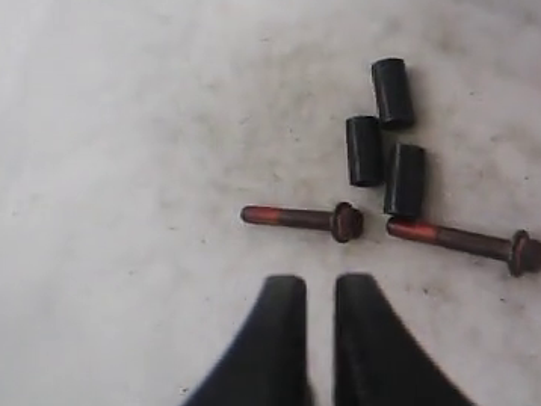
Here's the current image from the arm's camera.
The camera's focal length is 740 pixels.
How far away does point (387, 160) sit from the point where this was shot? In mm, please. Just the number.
372
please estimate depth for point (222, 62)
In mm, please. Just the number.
447
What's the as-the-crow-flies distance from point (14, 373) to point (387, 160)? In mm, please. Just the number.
285
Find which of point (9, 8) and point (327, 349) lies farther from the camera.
point (9, 8)
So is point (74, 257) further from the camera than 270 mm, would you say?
Yes.
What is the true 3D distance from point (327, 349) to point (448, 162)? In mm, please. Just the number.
110
